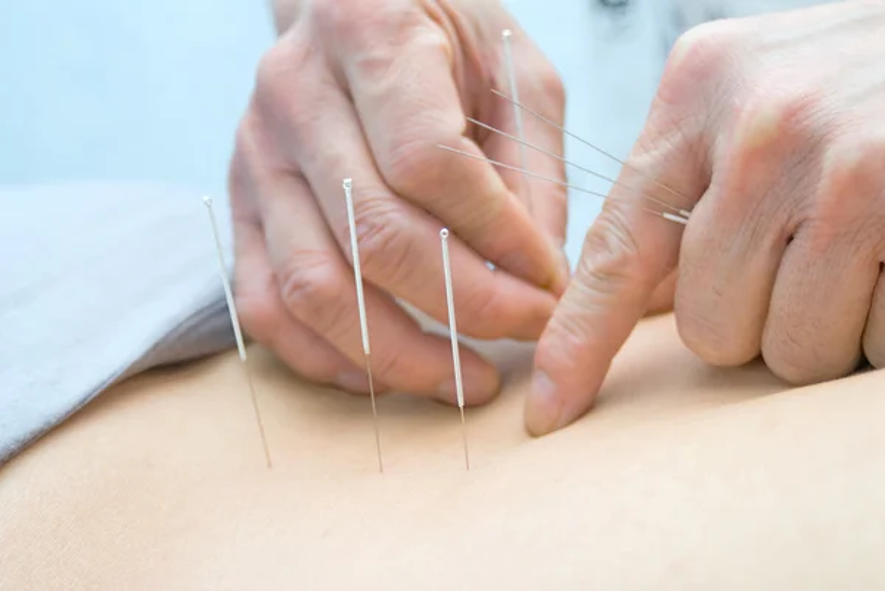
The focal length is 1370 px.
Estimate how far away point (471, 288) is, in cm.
28.8
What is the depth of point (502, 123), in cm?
32.7
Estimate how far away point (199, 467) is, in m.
0.26
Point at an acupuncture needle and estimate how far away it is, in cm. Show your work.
Pixel: (363, 311)
Edge pixels: (345, 179), (381, 470)
Size in pixels = √((381 - 345)² + (470 - 179)²) = 293 px
Actual size ≈ 5.5 cm
Depth = focal length × actual size / size in pixels = 1370 × 5.5 / 293 = 25.7 cm
